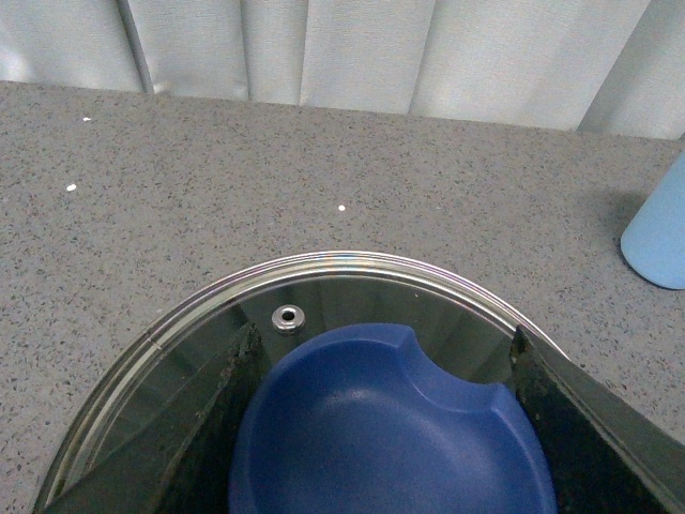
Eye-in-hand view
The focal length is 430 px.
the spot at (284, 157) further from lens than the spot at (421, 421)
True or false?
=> True.
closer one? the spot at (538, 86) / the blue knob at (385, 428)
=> The blue knob at (385, 428).
